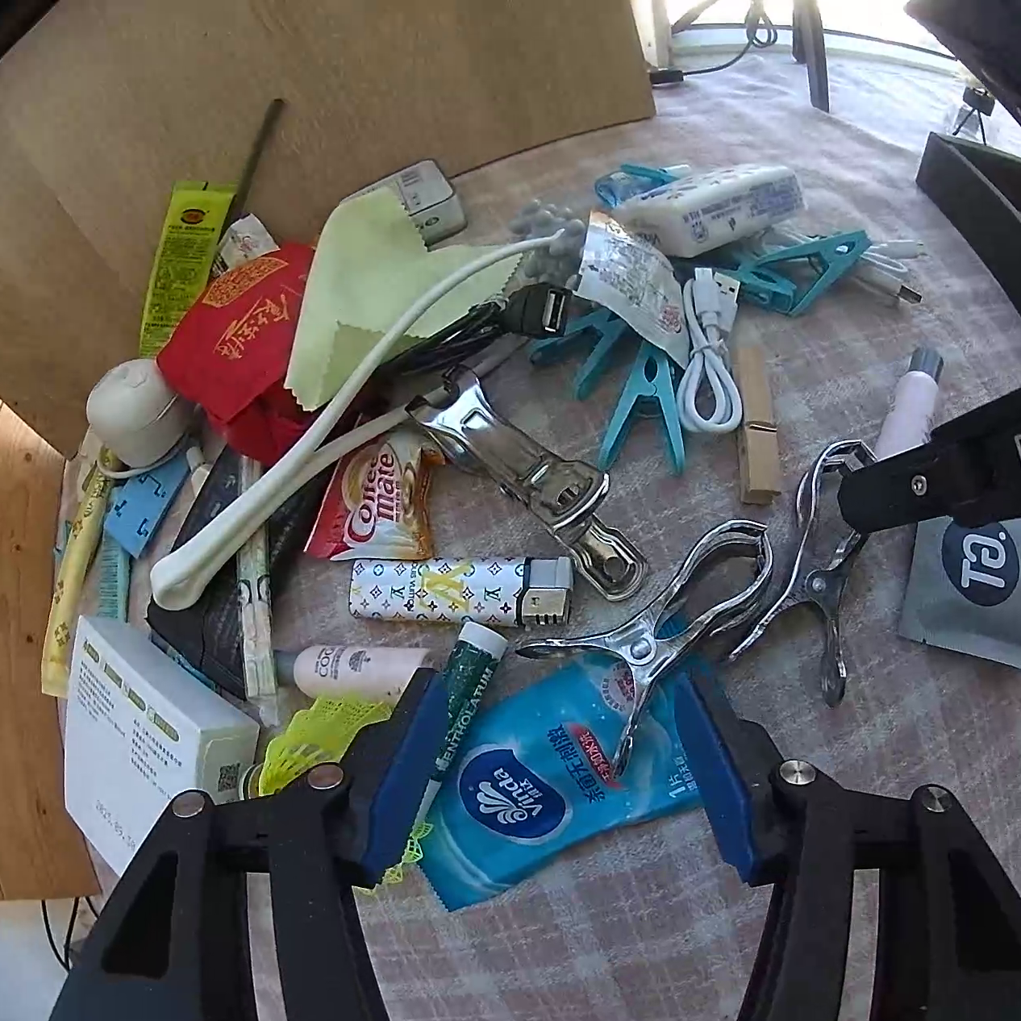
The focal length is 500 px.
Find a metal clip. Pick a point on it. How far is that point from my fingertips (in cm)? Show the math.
Where the fingertips would meet: pixel (562, 675), depth ≈ 13.1 cm
Metal clip: pixel (560, 489), depth ≈ 12.0 cm
Forward = object depth - fingertip depth = 12.0 - 13.1 = -1.1 cm
Right of the fingertips ≈ -0.1 cm
Down from the fingertips ≈ -4.8 cm
Straight-line distance = √(forward² + right² + down²) = √((-1.1)² + (-0.1)² + (-4.8)²) = 4.9 cm
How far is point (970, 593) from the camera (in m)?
0.134
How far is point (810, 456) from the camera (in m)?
0.164
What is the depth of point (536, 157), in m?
0.244
